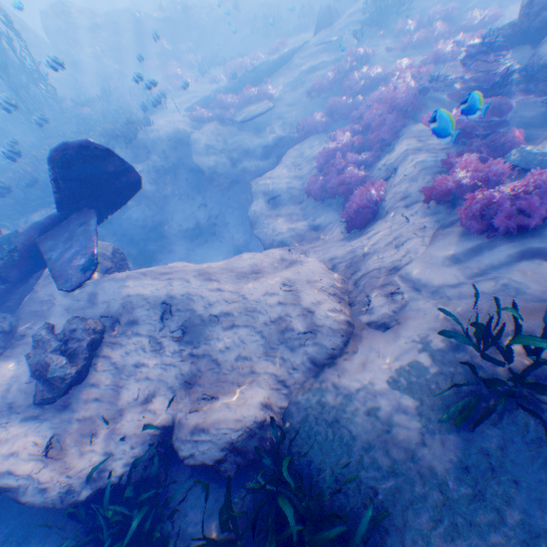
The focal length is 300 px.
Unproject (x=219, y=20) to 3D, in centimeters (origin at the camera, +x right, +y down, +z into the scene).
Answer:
(-467, -2170, 2612)

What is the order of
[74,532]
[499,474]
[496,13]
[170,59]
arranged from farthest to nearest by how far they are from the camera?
[170,59]
[496,13]
[74,532]
[499,474]

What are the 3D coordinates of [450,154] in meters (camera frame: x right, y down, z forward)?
(4.20, -2.83, 7.23)

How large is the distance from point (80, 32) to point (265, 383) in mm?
30723

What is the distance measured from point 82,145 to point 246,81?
46.8ft

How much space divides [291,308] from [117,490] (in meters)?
4.22

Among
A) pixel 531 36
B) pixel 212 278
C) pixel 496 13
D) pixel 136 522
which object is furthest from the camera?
pixel 496 13

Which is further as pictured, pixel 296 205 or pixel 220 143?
pixel 220 143

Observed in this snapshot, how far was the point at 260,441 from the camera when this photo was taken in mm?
4594

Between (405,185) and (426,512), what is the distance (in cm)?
669

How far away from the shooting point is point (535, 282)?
4.41 m

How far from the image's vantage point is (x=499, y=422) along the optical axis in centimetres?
349

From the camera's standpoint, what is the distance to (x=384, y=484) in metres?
3.65

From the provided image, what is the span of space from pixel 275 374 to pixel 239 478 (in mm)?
1657

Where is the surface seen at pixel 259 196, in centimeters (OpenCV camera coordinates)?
(-55, -298, 1162)

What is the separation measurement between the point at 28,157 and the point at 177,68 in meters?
15.0

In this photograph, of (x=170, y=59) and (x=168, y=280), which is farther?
(x=170, y=59)

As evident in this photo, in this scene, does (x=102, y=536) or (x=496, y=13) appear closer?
(x=102, y=536)

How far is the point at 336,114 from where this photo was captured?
13.5 meters

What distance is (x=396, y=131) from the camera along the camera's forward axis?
993 cm

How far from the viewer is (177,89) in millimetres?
20685

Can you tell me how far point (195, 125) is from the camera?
1594 centimetres

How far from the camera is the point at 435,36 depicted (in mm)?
13552
